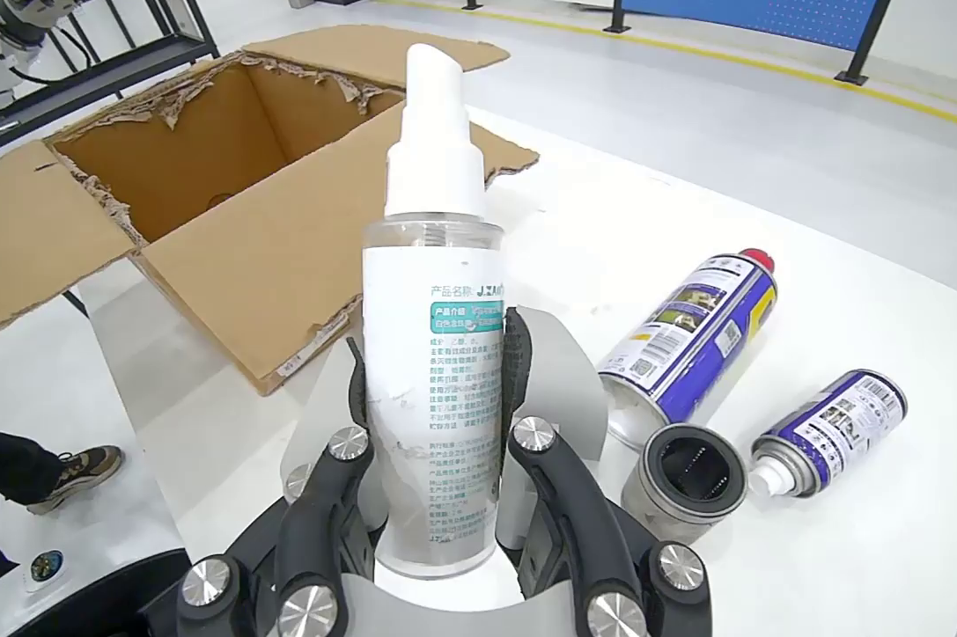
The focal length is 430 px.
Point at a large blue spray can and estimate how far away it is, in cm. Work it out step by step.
Position in the image: (695, 334)
Edges: (655, 309), (721, 375)
Apparent size = √((721 - 655)² + (375 - 309)²) = 93 px
True size ≈ 6.3 cm
Depth = focal length · true size / apparent size = 430 · 6.3 / 93 = 29.1 cm
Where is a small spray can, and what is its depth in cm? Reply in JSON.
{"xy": [832, 429], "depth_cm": 24.6}
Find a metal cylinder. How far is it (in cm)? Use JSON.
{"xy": [695, 482], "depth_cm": 24.1}
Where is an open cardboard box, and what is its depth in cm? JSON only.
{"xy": [202, 172], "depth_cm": 50.3}
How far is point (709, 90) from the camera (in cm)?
205.5
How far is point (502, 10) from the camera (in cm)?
327.0
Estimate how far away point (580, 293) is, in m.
0.403
